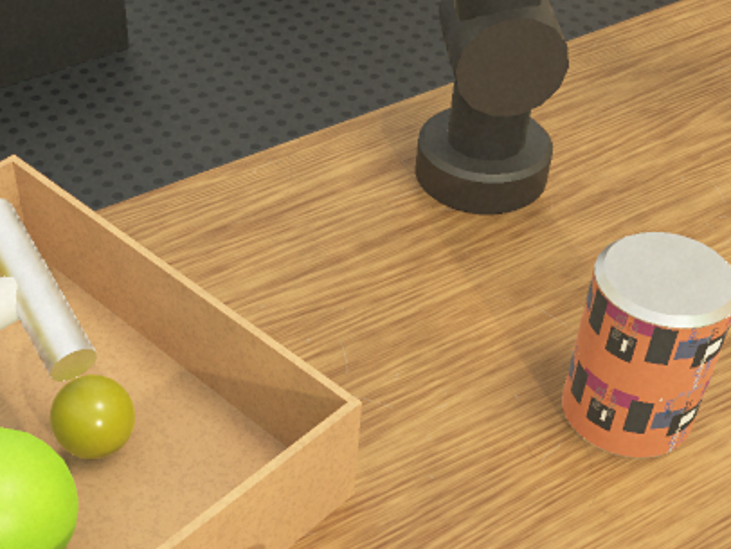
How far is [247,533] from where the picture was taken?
0.574m

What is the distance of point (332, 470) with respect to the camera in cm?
61.2

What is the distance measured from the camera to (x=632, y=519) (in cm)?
64.7

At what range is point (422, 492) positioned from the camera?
2.139 feet

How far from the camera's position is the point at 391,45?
2166mm

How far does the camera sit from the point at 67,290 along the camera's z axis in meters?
0.754

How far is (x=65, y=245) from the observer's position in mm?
742

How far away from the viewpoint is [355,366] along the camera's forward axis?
72.2cm
